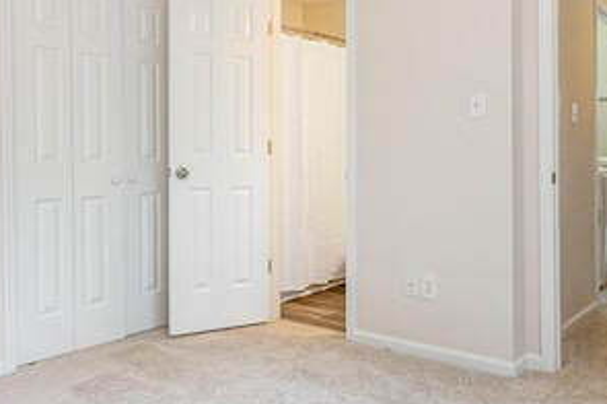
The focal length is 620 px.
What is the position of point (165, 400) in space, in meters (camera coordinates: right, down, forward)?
(-0.56, 0.82, 2.66)

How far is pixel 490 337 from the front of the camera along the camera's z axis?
2.91 meters

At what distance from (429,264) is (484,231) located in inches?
13.9

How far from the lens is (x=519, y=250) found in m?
2.89

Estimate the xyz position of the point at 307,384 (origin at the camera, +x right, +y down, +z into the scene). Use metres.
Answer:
(0.03, 0.80, 2.81)

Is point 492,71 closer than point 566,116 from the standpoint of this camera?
Yes

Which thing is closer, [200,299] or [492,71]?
[492,71]

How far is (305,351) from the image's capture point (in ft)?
10.8

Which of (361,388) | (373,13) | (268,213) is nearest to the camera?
(361,388)

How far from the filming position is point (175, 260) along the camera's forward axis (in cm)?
358

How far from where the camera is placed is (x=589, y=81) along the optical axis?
3.92 m

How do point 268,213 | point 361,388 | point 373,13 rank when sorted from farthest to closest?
point 268,213 → point 373,13 → point 361,388

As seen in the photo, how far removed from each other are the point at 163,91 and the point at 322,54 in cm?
155

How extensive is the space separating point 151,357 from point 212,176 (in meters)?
1.05

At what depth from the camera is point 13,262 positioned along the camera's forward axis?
3071 millimetres

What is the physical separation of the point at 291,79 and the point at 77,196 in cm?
187

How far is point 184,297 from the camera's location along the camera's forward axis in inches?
142

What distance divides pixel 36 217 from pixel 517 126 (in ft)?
7.83

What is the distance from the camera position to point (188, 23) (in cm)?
352

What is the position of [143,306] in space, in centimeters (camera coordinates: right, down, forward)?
(-92, 60, 372)

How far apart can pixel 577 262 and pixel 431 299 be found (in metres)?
1.20

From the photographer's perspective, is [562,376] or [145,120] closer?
[562,376]

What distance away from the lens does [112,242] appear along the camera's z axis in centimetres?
353
